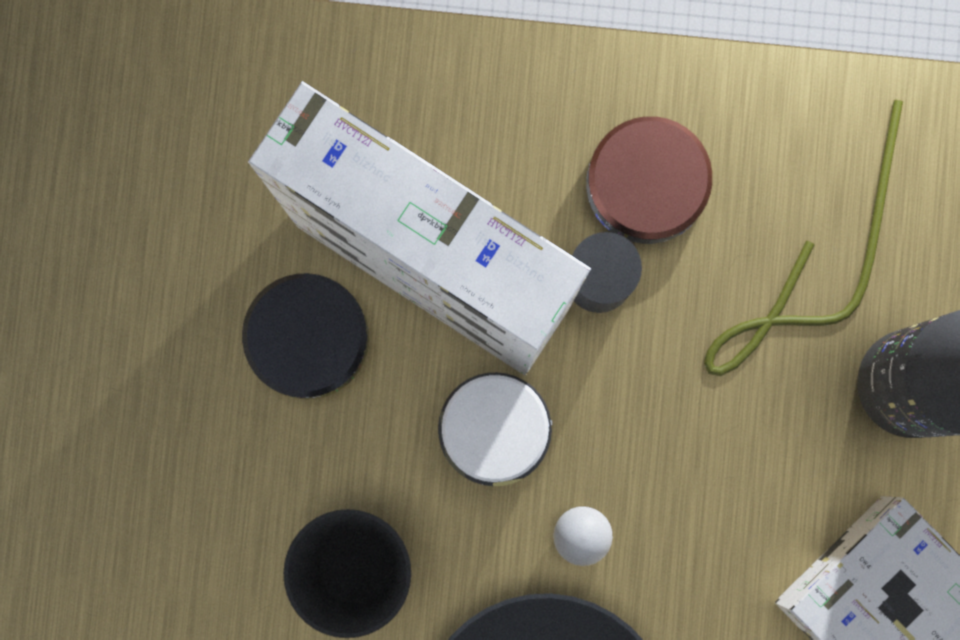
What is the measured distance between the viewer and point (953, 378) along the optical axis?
1081mm

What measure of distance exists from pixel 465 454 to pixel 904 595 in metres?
0.31

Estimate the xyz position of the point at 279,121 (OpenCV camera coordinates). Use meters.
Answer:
(-0.110, -0.109, 1.027)

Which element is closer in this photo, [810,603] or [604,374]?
[810,603]

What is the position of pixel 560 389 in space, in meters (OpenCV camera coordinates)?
(0.056, 0.048, 1.294)

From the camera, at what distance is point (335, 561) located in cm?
128.1

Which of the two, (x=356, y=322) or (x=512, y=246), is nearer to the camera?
(x=512, y=246)

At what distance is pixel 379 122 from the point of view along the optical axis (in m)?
1.31

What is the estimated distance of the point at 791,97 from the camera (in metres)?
1.31

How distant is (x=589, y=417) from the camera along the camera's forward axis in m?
1.29

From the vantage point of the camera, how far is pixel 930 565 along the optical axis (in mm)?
1217

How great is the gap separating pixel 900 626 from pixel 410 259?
0.43m

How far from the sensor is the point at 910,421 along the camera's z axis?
1192 millimetres

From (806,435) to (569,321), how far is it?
182mm

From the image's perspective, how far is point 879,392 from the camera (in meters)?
1.23

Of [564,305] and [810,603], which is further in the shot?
[810,603]

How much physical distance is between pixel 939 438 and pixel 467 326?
13.87 inches
